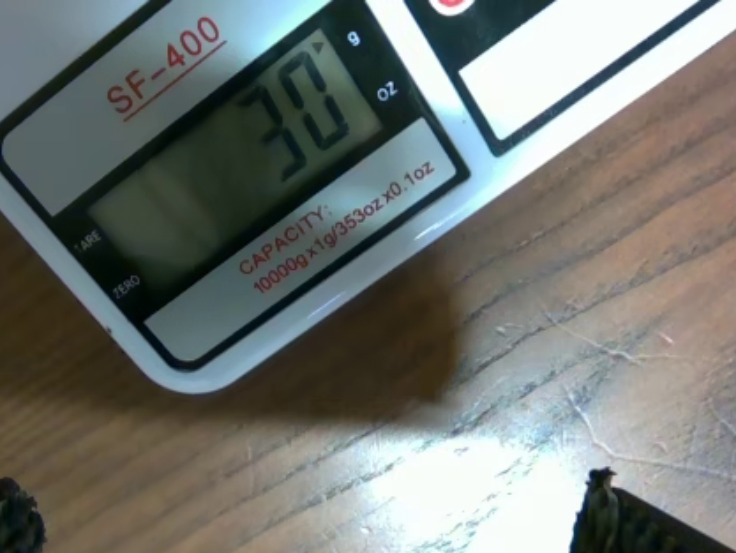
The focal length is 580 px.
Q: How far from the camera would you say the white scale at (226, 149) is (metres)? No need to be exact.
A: 0.10
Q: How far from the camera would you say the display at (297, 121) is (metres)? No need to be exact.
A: 0.10
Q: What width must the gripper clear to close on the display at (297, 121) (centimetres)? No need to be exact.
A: 2
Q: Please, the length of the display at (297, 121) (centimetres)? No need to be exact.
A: 5
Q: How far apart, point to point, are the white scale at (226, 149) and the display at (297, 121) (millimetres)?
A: 13
